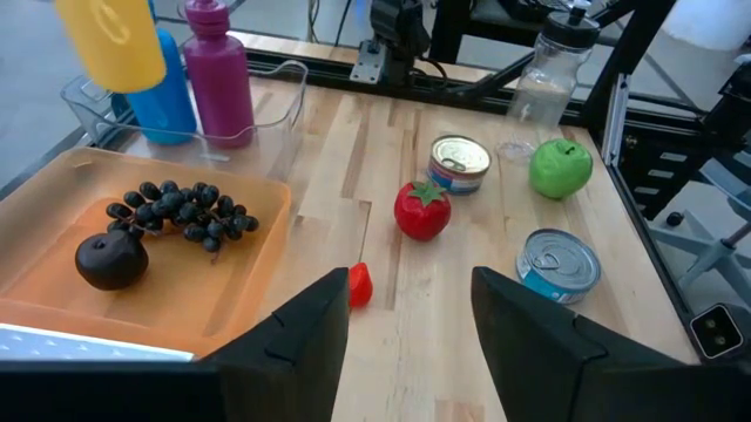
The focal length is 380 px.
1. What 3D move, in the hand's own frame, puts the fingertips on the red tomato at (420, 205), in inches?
1.4 right, 3.1 down and 12.0 forward
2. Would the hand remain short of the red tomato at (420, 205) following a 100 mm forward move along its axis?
Yes.
